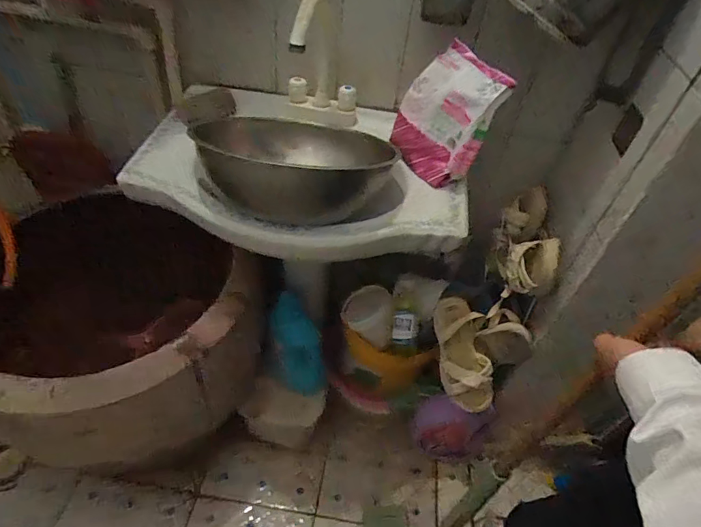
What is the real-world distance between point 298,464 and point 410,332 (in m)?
0.48

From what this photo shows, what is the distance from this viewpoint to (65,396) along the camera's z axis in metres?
0.67

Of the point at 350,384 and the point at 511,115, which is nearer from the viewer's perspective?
the point at 511,115

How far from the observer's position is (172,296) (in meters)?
1.24

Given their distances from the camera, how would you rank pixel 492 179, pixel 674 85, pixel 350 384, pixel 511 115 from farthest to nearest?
pixel 350 384 > pixel 492 179 > pixel 511 115 > pixel 674 85

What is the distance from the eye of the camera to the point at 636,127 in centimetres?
72.7

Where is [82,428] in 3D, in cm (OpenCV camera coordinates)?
(-42.6, 26.2, 70.6)

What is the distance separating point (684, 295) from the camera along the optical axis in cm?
42.3

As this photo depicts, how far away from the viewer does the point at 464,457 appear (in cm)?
115.6

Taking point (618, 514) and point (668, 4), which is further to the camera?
point (618, 514)

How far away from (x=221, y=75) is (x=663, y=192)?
3.119ft

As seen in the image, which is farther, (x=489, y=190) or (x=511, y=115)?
(x=489, y=190)

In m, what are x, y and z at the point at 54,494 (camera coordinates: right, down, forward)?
(-0.697, 0.543, 1.043)

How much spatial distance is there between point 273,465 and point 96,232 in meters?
0.73

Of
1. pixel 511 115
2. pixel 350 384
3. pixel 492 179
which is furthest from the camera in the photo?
pixel 350 384

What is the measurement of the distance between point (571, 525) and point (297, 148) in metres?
0.91

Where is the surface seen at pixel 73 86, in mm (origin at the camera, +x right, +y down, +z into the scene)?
(-613, -391, 980)

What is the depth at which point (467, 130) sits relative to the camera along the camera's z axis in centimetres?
72.2

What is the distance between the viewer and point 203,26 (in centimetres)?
90.8

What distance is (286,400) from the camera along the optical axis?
1.10 metres

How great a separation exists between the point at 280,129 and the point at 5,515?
1072 millimetres

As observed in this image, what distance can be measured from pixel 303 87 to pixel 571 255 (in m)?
0.60

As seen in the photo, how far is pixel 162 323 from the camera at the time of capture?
0.93m
